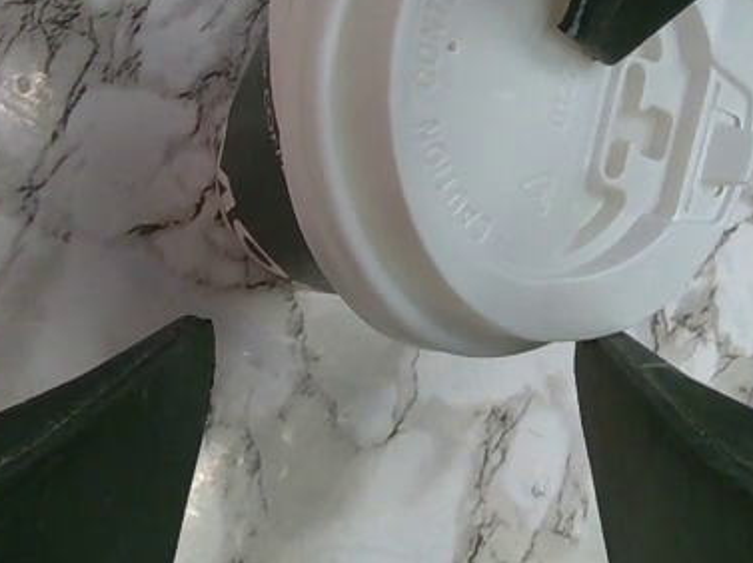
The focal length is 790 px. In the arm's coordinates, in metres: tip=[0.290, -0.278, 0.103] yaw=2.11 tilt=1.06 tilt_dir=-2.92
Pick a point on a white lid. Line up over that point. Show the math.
White lid: pixel (506, 194)
Going straight down, the gripper lands at: (391, 337)
Gap right in the picture ≈ -0.001 m
Gap up in the picture ≈ 0.022 m
Picture right, in the arm's axes = (cos(yaw), sin(yaw)) = (cos(2.11), sin(2.11)) = (-0.513, 0.858)
Picture up, in the arm's axes = (-sin(yaw), cos(yaw)) = (-0.858, -0.513)
Move = gap right × picture right + gap up × picture up = -0.001 × (-0.513, 0.858) + 0.022 × (-0.858, -0.513) = (-0.018, -0.012) m
New position = tip + move = (0.290, -0.278) + (-0.018, -0.012) = (0.272, -0.290) m
Length of the move = √((-0.018)² + (-0.012)²) = 0.022 m
Lined up before moving (within 0.02 m)? 0.022 ≥ 0.02, so no
